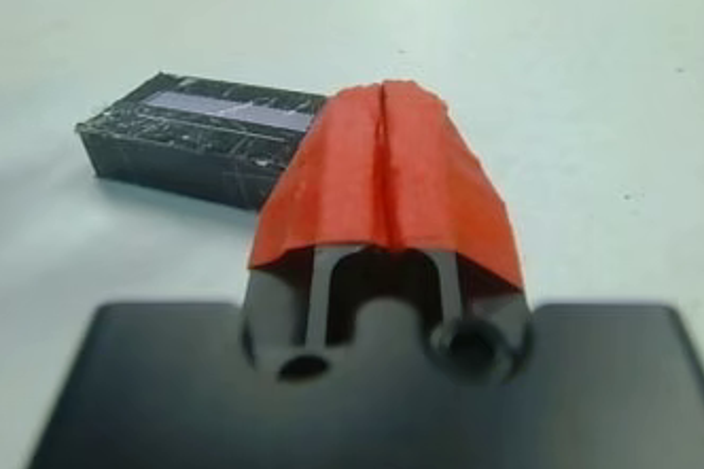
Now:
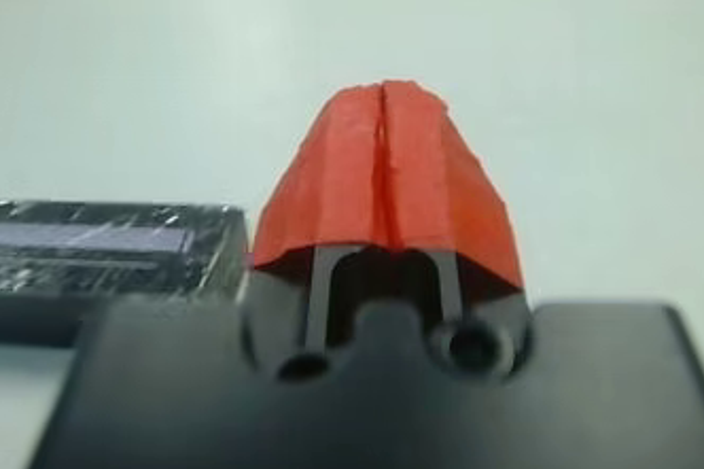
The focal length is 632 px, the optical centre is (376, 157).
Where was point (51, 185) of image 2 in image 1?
[215, 70]
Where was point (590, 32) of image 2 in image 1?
out of view
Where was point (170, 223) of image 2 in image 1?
[301, 109]
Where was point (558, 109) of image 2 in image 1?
out of view
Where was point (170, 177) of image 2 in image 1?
[315, 74]
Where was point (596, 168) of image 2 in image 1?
out of view
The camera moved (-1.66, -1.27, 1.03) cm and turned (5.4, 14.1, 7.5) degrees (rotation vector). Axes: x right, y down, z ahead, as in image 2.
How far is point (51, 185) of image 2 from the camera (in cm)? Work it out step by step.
In image 1: (215, 70)
Lens distortion: small
With the camera's turn undone = (215, 70) rotated by (-5.4, -14.1, -7.5) degrees = (29, 159)
Disparity in y = 159 - 185 = -26 px
Pixels from centre = 159 - 157 = 2 px
Depth = (focal length · move down - pixels from centre · move ahead) / disparity = (632 · (-1.27) - 2 · 1.03) / (-26) = (-802.64 - 2.06) / (-26) = -804.7 / (-26) = 31.0 cm
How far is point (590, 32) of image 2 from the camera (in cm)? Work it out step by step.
In image 1: out of view, so can't triangulate
Depth by eye ≈ 47.3 cm
